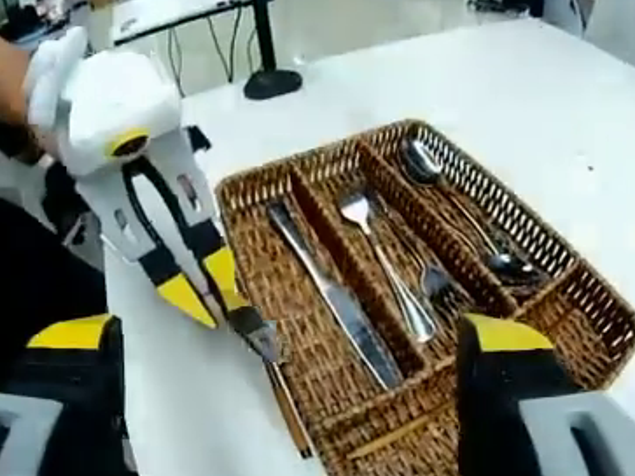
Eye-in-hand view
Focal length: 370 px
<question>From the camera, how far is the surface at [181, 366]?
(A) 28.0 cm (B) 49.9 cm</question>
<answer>(A)</answer>
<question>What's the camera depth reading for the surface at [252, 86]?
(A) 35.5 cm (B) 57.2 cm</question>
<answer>(B)</answer>
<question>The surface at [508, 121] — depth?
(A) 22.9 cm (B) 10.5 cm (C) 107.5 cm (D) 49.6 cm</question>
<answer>(D)</answer>
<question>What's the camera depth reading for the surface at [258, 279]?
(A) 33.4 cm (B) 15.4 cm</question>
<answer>(A)</answer>
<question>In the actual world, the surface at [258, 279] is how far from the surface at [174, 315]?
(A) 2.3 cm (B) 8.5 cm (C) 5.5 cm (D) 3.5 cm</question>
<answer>(B)</answer>
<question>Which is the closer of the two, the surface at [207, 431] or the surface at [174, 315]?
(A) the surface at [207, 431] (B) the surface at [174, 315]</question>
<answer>(A)</answer>
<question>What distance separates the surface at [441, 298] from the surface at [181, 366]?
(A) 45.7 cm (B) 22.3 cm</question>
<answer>(B)</answer>
